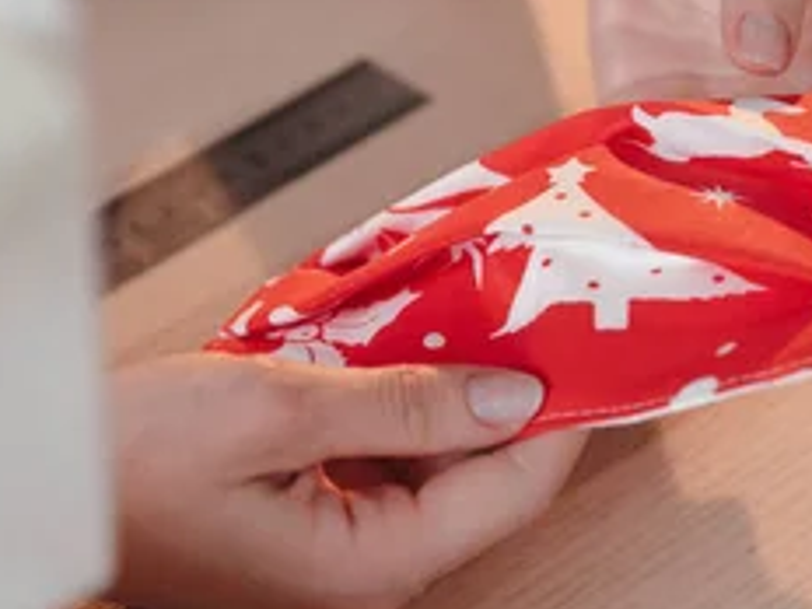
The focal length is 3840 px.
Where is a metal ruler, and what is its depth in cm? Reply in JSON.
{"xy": [246, 166], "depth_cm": 93.3}
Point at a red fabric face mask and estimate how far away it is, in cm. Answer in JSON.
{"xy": [670, 253], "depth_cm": 80.7}
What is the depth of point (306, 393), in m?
0.807
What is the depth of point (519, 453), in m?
0.823
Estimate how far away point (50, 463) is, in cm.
62.2
